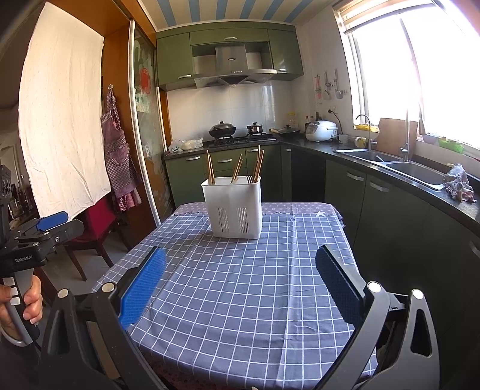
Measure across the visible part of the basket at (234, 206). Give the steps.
Physical size ≈ 14.0 cm
Opposite edges: (207, 209), (261, 206)
Apparent size = sqrt((261 - 207)^2 + (209 - 206)^2) = 54 px
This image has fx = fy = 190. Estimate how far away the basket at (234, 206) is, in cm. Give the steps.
Depth = focal length * physical size / apparent size = 190 * 14.0 / 54 = 49.3 cm
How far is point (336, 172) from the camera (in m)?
1.036
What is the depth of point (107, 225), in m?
1.261
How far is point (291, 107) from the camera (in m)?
2.317
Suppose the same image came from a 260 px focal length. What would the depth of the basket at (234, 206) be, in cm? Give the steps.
Depth = focal length * physical size / apparent size = 260 * 14.0 / 54 = 67.4 cm
